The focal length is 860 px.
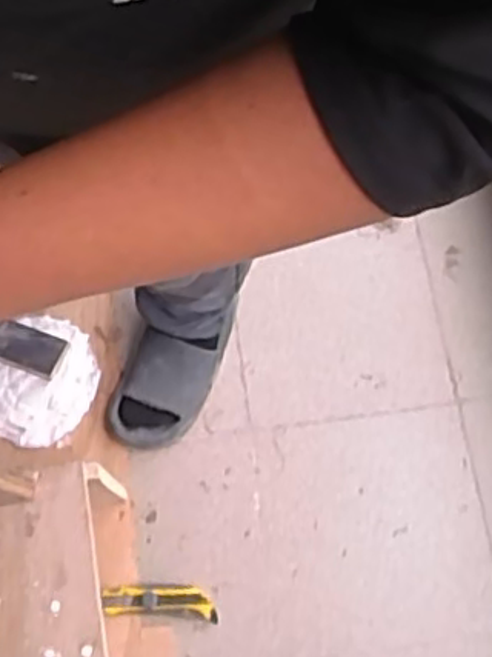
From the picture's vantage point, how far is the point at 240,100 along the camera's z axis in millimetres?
322

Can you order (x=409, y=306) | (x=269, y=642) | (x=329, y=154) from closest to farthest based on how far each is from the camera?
(x=329, y=154) → (x=269, y=642) → (x=409, y=306)

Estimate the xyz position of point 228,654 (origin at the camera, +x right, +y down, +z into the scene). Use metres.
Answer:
(-0.023, 0.411, 1.154)

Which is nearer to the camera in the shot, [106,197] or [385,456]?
[106,197]

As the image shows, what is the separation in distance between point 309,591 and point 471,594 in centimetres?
21.1

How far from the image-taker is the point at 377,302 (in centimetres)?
128.7

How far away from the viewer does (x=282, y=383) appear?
4.111ft

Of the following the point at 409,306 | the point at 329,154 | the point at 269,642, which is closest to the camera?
the point at 329,154

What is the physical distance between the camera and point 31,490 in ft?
2.853

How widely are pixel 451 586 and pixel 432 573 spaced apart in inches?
1.11

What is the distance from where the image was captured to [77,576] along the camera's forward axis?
87.0 cm

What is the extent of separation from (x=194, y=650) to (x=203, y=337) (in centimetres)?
39.9

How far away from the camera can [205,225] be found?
1.075ft

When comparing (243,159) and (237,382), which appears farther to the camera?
(237,382)

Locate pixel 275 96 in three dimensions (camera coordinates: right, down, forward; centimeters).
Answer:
(1.1, -8.8, 31.9)

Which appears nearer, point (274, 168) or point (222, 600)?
point (274, 168)

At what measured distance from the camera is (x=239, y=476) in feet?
3.993

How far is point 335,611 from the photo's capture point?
3.846 feet

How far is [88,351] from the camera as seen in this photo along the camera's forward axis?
1241 millimetres

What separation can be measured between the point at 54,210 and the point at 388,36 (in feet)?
0.454

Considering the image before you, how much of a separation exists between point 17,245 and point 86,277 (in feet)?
0.097

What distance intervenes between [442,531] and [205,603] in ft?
1.077

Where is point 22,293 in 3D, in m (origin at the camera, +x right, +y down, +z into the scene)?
(-0.088, -0.014, 0.340)
